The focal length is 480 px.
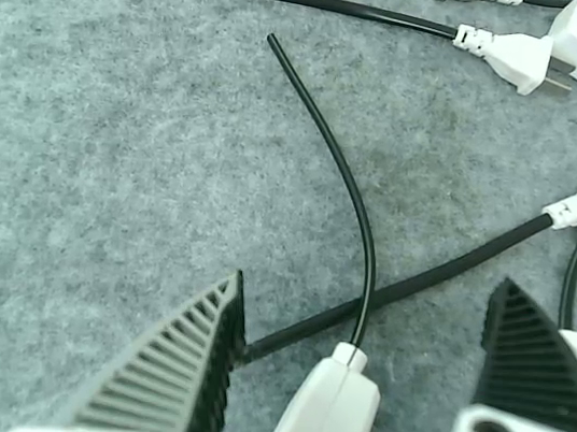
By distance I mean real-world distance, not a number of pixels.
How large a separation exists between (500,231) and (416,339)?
55 millimetres

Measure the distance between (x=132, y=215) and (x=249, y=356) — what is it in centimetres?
6.2

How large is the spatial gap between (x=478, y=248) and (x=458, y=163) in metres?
0.035

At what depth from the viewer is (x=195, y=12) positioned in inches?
7.77

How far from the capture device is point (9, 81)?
17.8 centimetres

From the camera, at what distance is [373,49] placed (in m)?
0.203

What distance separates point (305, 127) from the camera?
0.617 ft

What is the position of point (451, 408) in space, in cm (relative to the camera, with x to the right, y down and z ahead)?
(5.4, 6.4, 16.4)

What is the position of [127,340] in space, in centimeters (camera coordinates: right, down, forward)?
(-5.1, 4.0, 15.7)

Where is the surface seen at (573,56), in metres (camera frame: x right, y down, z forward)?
(0.119, -0.067, 0.201)

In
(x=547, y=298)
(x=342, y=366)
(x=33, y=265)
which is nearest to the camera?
(x=342, y=366)

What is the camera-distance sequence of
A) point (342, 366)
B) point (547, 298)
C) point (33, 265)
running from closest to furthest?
1. point (342, 366)
2. point (33, 265)
3. point (547, 298)

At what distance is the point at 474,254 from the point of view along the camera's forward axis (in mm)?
179

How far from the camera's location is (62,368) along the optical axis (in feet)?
0.500

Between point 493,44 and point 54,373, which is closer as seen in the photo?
point 54,373

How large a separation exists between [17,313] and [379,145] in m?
0.139

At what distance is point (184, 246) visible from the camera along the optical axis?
168mm

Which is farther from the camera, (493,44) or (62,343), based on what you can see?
(493,44)

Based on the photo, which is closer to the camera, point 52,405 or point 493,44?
point 52,405

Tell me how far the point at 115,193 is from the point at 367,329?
3.90 inches

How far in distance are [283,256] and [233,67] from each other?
0.079 m

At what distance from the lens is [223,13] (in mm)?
199

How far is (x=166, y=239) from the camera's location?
168 millimetres
